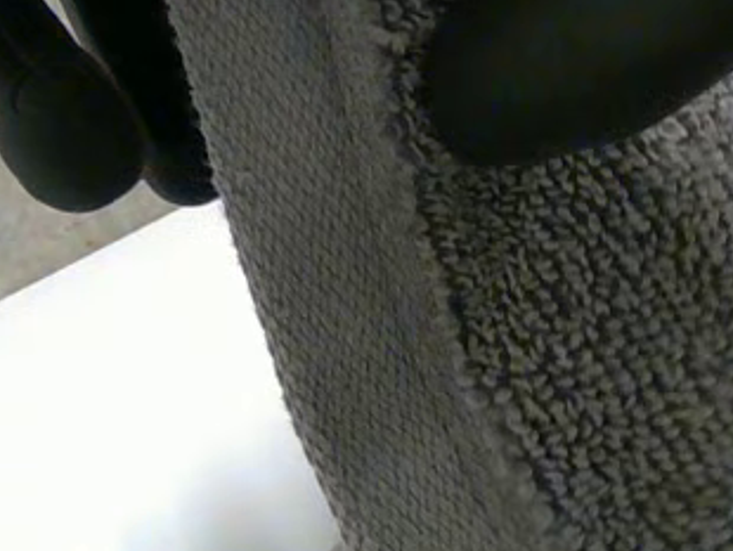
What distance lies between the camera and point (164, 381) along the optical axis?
35.7cm

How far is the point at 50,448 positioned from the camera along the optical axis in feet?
1.130

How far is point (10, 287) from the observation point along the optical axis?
530mm

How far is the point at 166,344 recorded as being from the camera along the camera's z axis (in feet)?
1.267
